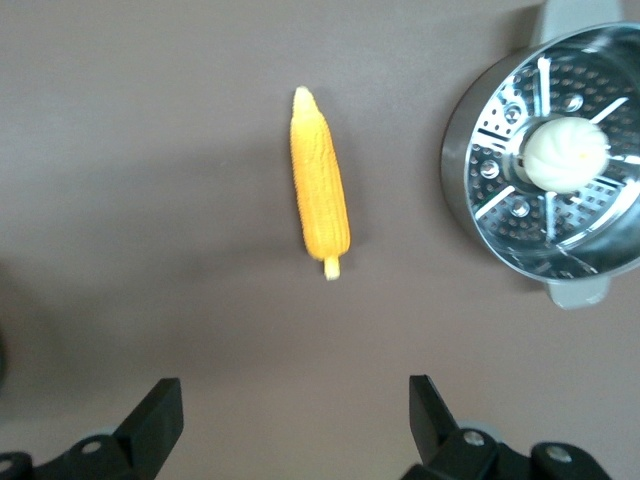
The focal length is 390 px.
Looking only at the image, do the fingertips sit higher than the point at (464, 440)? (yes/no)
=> Yes.
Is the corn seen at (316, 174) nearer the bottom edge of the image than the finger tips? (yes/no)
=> No.
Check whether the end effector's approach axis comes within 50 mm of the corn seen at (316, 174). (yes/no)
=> No.
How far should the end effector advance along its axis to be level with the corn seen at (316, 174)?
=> 26 cm.
